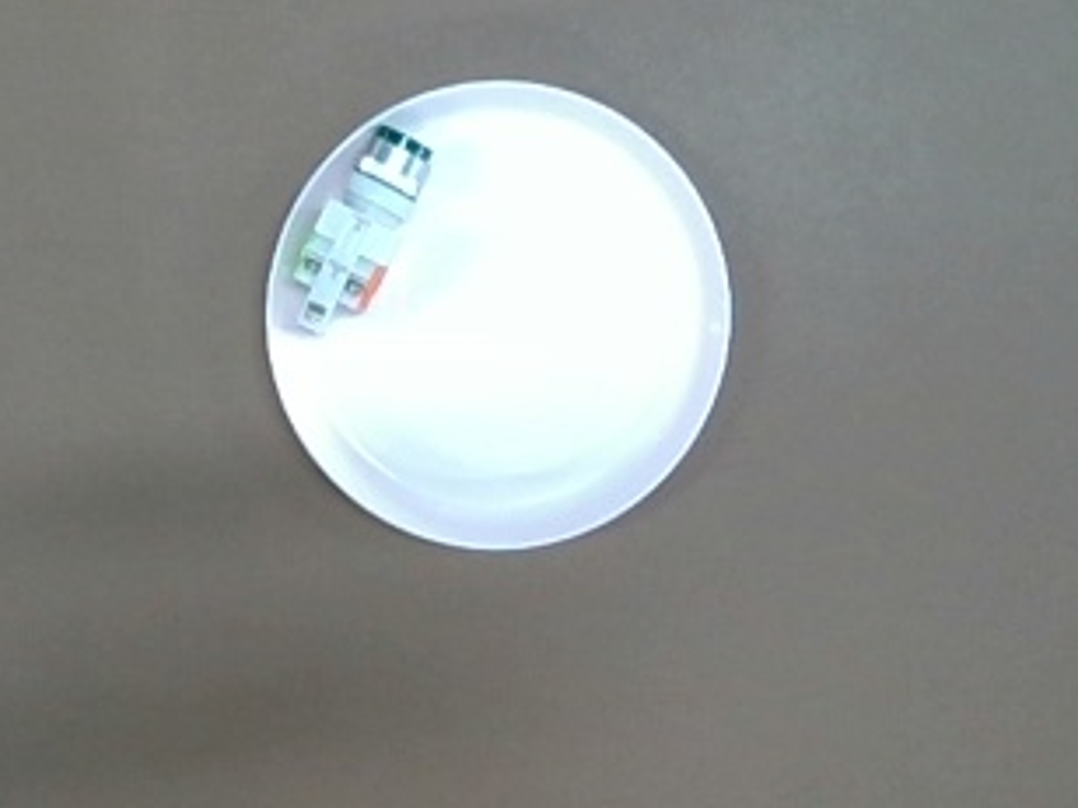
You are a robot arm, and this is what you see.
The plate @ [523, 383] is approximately 7.3 inches in width.
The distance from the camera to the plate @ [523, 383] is 22.0 inches.
